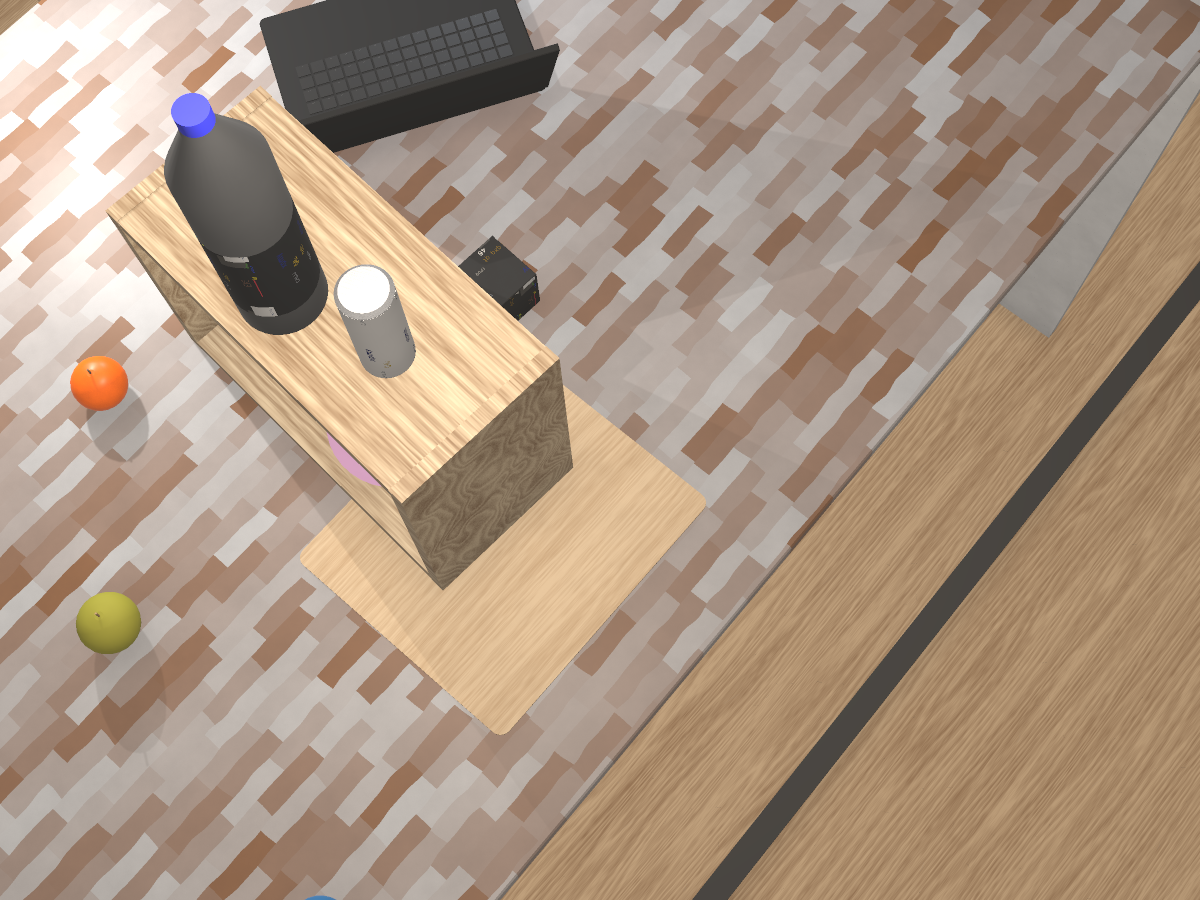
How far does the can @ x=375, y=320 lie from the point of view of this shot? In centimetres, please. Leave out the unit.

127

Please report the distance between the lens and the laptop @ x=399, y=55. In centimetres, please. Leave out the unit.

186

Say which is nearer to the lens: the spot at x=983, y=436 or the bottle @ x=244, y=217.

bottle @ x=244, y=217

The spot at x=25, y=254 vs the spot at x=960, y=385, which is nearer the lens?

spot at x=25, y=254

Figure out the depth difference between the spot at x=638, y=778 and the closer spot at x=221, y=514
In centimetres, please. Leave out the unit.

79

